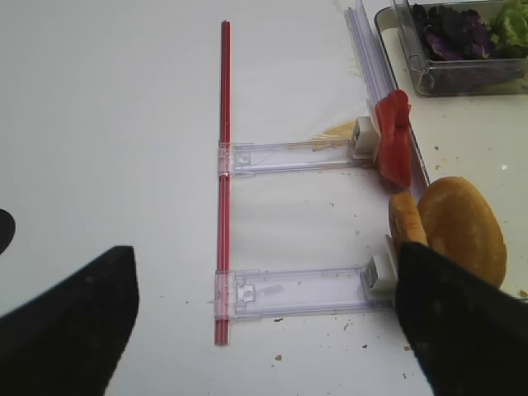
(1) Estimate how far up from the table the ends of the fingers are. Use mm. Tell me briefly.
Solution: The tips are 211mm up.
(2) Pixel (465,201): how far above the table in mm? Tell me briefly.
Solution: It's 93mm up.
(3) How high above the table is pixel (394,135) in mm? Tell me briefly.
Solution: Its height is 56mm.
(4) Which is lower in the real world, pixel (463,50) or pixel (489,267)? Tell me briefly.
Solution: It's pixel (463,50).
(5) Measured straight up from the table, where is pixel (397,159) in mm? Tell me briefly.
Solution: It's 45mm up.
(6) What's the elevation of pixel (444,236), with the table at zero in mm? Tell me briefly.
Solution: Its height is 66mm.
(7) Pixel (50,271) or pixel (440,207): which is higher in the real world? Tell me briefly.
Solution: Pixel (440,207) is higher.
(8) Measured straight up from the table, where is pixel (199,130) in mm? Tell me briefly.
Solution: It's 0mm up.
